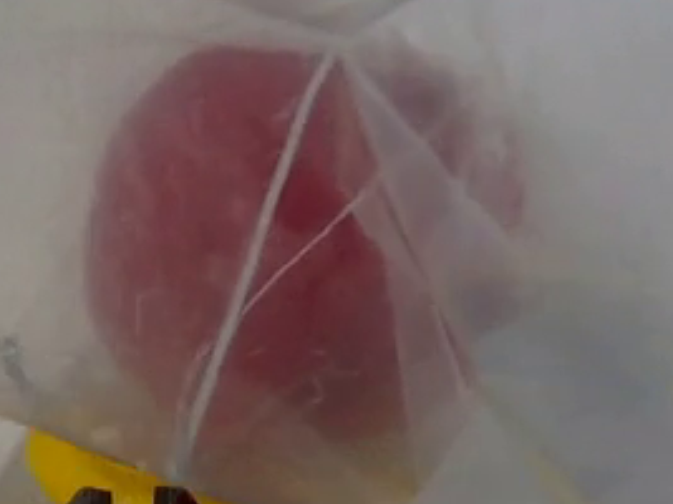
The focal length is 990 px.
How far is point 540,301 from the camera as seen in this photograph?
21.4cm

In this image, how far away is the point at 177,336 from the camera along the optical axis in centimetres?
21.9

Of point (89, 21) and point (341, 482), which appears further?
point (89, 21)

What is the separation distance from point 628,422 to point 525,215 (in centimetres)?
4.7

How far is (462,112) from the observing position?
0.223 meters

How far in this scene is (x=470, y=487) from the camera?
0.210 meters

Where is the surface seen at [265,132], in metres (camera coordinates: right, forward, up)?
(-0.016, 0.226, 0.026)

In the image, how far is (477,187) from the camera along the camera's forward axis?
22.0 centimetres

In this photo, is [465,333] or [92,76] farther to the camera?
[92,76]

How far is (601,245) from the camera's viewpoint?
21.5cm

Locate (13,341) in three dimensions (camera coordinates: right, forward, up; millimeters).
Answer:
(-76, 225, -21)

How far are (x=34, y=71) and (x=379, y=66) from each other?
0.270 feet

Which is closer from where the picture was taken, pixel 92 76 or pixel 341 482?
pixel 341 482

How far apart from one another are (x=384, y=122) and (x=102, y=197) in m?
0.066

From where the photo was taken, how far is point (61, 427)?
0.722 feet

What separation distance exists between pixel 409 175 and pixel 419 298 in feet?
0.088

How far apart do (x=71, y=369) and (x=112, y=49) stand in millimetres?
77

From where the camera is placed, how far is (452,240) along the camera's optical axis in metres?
0.218

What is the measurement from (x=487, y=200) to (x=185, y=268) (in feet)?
0.217

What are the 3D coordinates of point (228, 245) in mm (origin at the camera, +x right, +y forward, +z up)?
(-24, 221, 1)

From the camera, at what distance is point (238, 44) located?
0.764ft
